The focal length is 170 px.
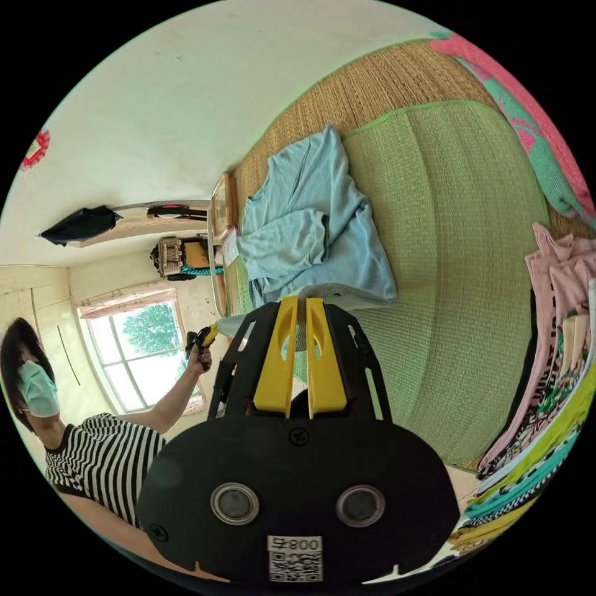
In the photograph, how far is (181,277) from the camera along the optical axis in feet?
9.185

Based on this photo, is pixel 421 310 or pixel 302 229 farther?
pixel 302 229

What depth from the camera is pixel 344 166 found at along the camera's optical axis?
1.095 ft

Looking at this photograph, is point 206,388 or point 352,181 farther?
point 206,388

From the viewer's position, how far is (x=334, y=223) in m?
0.388

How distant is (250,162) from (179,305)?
3.384 m

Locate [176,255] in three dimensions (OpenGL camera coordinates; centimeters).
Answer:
(-193.0, 73.9, -223.0)

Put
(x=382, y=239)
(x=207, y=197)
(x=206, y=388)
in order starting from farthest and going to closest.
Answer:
1. (x=206, y=388)
2. (x=207, y=197)
3. (x=382, y=239)

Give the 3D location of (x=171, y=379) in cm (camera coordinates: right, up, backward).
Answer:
(-311.2, -182.8, -325.7)

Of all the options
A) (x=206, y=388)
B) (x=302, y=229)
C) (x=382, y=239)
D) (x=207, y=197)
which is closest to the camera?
(x=382, y=239)

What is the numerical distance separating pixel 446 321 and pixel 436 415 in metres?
0.214

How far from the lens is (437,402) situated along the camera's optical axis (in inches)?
10.44

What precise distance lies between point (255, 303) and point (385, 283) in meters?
0.653

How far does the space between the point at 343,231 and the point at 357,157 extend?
0.197 meters

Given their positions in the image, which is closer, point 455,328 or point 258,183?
point 455,328

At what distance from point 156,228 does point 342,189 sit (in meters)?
2.635

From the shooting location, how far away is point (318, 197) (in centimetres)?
43.0

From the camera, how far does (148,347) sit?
2883 millimetres

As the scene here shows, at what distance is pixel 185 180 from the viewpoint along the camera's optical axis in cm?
85.2

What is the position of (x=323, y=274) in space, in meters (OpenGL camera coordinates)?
(0.064, 0.081, -0.479)

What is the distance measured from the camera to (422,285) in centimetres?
28.5

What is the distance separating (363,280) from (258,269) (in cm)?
51.0

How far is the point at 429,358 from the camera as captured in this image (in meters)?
0.284
